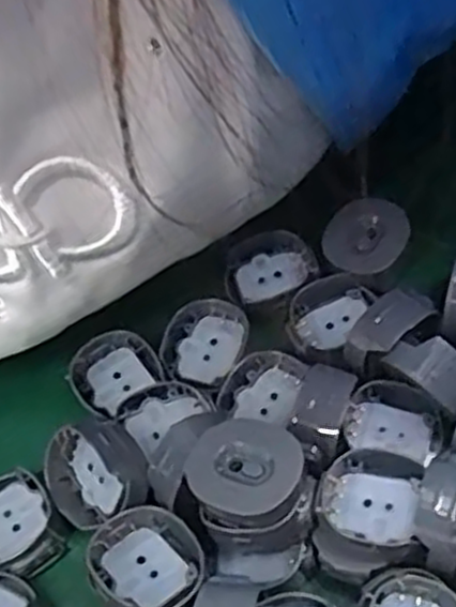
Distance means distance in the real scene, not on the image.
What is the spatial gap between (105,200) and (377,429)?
0.091 m

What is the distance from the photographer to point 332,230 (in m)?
0.243

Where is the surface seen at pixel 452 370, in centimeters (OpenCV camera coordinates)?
(5.8, 1.7, 19.7)

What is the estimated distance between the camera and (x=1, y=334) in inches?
8.99

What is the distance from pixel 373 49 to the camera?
7.44 inches

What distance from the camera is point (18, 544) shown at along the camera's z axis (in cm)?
21.8

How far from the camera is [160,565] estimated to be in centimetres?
19.5

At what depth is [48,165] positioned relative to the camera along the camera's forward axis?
188mm

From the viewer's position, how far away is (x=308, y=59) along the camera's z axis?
18.4 cm

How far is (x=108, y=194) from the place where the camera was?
19.5 centimetres

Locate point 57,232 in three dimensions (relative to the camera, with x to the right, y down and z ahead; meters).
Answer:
(-0.039, -0.016, 0.200)

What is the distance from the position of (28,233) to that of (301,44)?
75 millimetres

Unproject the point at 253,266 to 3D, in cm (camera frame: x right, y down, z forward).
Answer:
(0.9, -1.1, 25.3)

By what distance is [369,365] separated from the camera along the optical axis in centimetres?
21.2

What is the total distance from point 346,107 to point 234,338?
73 mm

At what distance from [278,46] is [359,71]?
2.6 cm
